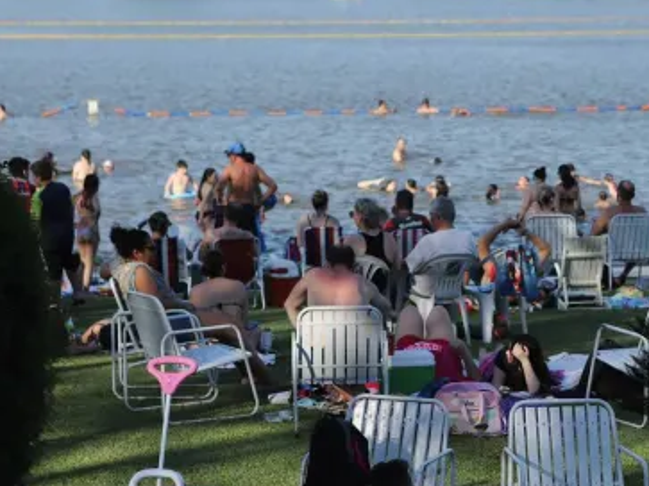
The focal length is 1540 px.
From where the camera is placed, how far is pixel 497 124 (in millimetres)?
40371

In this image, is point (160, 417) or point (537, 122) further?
point (537, 122)

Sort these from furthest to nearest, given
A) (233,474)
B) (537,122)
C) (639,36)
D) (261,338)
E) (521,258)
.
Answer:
(639,36) → (537,122) → (521,258) → (261,338) → (233,474)

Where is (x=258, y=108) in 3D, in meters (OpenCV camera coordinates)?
(-1.92, -3.92, 44.78)

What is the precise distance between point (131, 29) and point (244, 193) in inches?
2562

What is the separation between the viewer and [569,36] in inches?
2878

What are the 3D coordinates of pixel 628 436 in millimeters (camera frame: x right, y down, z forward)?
(1766, 1129, 8877)

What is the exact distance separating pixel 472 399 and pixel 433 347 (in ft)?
2.65

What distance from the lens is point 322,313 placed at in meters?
8.85

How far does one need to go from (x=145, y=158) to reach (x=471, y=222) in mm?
11755

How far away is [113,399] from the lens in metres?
10.0

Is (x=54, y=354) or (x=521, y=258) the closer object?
(x=54, y=354)

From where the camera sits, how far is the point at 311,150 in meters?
35.2

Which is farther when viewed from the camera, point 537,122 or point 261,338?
point 537,122

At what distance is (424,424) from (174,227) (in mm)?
9293

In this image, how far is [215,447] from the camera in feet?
28.8

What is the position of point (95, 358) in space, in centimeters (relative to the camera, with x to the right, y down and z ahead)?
(-167, 84, 1134)

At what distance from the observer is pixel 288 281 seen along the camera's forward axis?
13542mm

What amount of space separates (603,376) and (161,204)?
1861 cm

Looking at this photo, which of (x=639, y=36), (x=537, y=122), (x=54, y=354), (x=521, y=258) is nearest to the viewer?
(x=54, y=354)

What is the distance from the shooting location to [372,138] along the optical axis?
37.6 meters

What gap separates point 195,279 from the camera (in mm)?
14411

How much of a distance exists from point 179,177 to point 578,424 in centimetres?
1873
